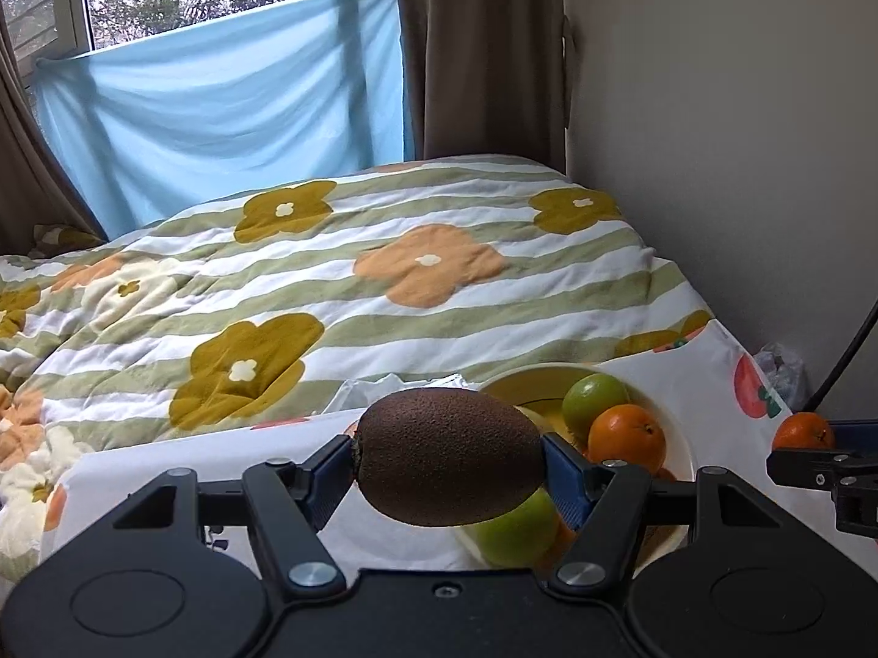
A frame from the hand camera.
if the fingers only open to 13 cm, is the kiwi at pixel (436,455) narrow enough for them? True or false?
true
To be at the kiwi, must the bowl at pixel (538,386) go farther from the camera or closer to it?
closer
